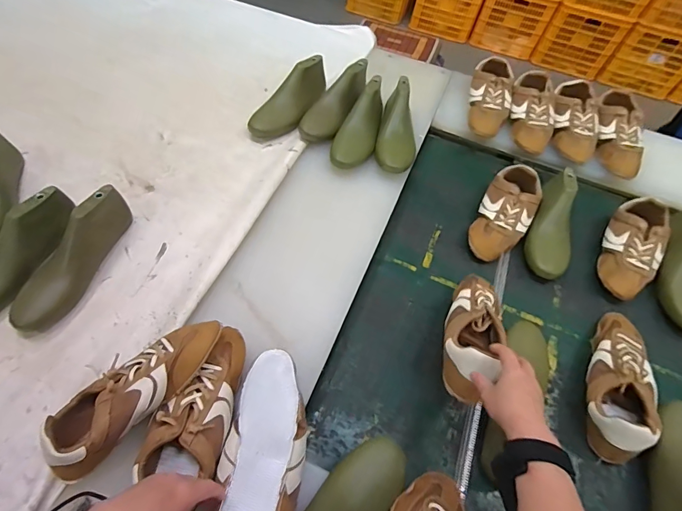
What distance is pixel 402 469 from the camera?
54.8cm

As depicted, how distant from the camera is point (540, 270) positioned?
0.83m

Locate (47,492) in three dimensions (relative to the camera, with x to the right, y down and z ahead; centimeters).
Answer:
(-38.2, 31.0, 47.7)

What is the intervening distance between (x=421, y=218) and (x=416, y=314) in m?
0.24

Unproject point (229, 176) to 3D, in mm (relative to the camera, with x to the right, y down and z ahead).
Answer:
(-241, -169, 826)

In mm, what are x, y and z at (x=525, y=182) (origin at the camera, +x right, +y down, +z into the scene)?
(401, -161, 917)

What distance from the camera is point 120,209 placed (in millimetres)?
692

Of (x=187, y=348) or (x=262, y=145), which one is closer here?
(x=187, y=348)

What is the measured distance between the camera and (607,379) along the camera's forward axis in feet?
2.22

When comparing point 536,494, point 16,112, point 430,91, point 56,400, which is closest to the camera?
point 536,494

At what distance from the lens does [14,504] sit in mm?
459

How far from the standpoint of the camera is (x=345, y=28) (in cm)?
121.7

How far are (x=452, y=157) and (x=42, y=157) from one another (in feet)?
3.15

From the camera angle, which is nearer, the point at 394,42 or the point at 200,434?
the point at 200,434

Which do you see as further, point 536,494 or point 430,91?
point 430,91

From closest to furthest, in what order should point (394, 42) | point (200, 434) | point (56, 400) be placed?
point (200, 434) < point (56, 400) < point (394, 42)

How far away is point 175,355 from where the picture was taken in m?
0.52

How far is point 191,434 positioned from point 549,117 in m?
1.03

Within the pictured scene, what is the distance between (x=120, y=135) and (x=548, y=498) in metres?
0.96

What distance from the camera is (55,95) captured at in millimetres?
835

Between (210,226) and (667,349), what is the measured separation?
0.89m

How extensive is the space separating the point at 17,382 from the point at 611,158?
1251 millimetres

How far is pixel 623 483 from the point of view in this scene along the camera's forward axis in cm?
64.9
